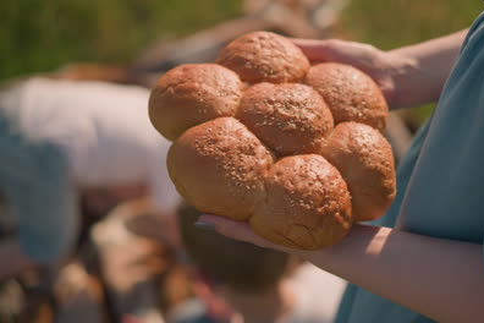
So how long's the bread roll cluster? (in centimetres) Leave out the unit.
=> 25.5
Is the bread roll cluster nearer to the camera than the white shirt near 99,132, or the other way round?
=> bread roll cluster
